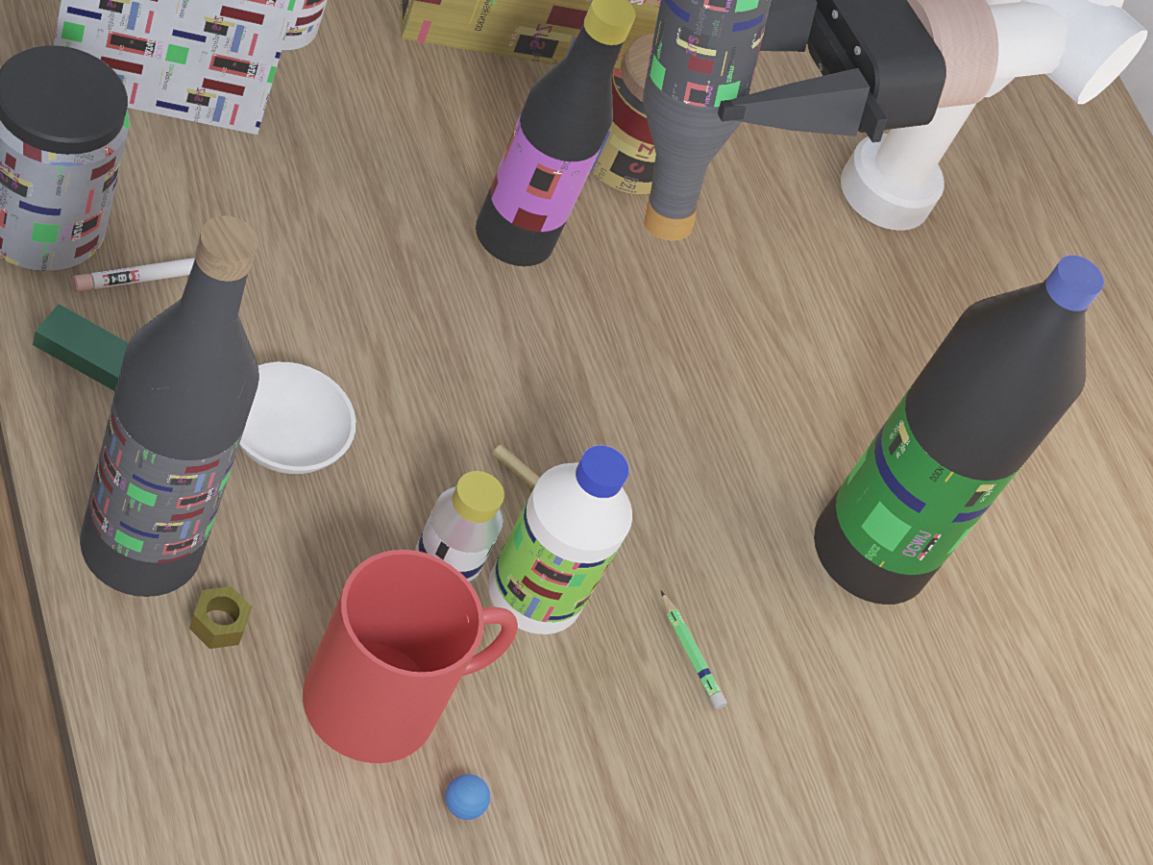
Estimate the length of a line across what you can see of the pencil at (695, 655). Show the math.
Actual size ≈ 9.0 cm
Endpoints: (662, 591), (722, 707)
Size in the image = √((722 - 662)² + (707 - 591)²) = 131 px
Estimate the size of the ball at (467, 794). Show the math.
Actual size ≈ 2.7 cm
Endpoints: (467, 774), (467, 819)
Size in the image = 819 - 774 = 45 px
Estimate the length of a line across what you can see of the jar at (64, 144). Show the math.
Actual size ≈ 14.8 cm
Endpoints: (64, 46), (64, 268)
Size in the image = 268 - 46 = 222 px
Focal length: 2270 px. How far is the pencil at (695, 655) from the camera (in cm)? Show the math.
Depth = focal length · actual size / size in the image = 2270 · 9.0 / 131 = 156.0 cm
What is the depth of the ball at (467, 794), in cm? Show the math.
Depth = focal length · actual size / size in the image = 2270 · 2.7 / 45 = 136.2 cm
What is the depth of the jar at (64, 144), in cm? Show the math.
Depth = focal length · actual size / size in the image = 2270 · 14.8 / 222 = 151.3 cm
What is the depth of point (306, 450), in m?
1.488
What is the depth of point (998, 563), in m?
1.618
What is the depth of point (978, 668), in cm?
155.8
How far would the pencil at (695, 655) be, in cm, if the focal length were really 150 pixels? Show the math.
Depth = focal length · actual size / size in the image = 150 · 9.0 / 131 = 10.3 cm
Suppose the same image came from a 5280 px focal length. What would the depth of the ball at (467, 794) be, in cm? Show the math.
Depth = focal length · actual size / size in the image = 5280 · 2.7 / 45 = 316.8 cm
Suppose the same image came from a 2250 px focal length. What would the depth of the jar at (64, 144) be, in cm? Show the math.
Depth = focal length · actual size / size in the image = 2250 · 14.8 / 222 = 150.0 cm
